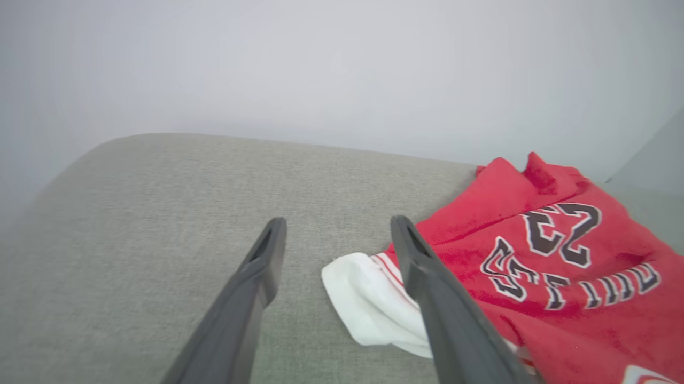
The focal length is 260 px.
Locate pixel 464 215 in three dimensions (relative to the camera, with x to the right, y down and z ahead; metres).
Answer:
(0.124, 0.030, 0.259)

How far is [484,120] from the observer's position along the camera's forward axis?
1.631 ft

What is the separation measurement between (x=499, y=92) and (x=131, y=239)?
1.851 feet

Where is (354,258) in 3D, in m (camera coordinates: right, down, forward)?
(0.011, 0.055, 0.198)

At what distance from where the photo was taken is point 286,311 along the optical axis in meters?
0.193

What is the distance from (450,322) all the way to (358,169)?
0.280m

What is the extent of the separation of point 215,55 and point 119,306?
1.210 feet

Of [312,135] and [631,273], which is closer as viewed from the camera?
[631,273]

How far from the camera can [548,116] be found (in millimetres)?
493

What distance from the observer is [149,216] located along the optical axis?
0.247 m

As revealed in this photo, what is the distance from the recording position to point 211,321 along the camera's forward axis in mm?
63

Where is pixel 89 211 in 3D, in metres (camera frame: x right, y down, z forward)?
(-0.244, 0.025, 0.248)

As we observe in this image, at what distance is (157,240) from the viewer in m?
0.228

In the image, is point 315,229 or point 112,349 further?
point 315,229

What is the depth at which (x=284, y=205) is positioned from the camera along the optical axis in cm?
27.3

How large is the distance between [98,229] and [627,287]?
0.466m

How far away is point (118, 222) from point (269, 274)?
0.243 m

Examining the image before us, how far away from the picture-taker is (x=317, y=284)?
21.2 cm

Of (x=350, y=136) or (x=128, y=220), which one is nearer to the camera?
(x=128, y=220)

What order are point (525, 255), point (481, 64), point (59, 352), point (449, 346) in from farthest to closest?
1. point (481, 64)
2. point (525, 255)
3. point (59, 352)
4. point (449, 346)

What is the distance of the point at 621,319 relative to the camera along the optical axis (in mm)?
207

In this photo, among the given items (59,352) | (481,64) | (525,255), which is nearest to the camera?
(59,352)

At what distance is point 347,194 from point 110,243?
22.4 cm
